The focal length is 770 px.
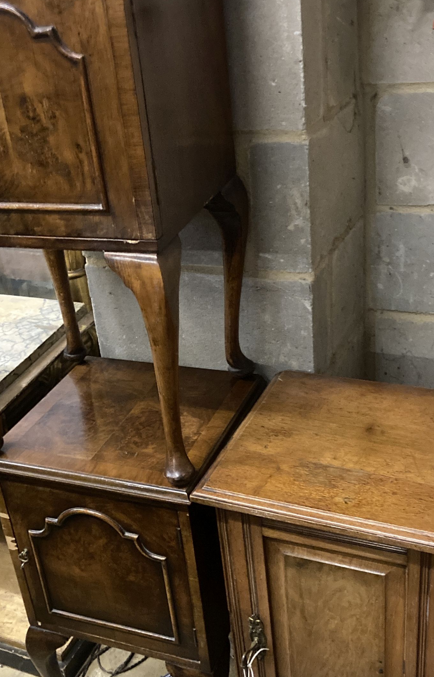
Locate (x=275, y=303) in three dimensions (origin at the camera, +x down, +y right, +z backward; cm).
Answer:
(-7, 11, -151)

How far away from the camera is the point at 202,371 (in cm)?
160

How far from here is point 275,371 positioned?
159 centimetres

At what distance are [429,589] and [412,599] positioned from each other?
0.12 ft

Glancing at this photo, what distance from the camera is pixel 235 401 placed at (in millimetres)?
1487

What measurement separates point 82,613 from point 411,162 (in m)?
1.11

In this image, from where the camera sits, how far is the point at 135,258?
1118mm

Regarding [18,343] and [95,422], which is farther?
[18,343]

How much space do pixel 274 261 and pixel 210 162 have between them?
0.87 feet

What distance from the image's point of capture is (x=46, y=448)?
1392 mm

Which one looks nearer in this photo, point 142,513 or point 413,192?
point 142,513

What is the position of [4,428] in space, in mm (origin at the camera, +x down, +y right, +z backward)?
(184, -435, -1553)

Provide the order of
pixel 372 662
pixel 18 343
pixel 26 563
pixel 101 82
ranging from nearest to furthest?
pixel 101 82 < pixel 372 662 < pixel 26 563 < pixel 18 343

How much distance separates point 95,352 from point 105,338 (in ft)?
1.42

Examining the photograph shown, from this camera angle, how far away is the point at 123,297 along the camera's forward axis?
1.63 metres

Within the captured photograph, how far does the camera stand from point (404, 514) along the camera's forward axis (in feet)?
3.61

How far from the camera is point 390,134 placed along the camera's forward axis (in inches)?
62.5

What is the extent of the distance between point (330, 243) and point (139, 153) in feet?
1.90

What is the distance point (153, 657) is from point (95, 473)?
40 centimetres

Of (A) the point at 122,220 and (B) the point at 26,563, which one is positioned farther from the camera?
(B) the point at 26,563

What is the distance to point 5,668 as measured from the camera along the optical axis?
6.31 ft

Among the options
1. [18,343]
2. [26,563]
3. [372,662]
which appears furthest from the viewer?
[18,343]

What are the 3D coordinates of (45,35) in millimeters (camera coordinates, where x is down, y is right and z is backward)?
(-397, -225, -1023)
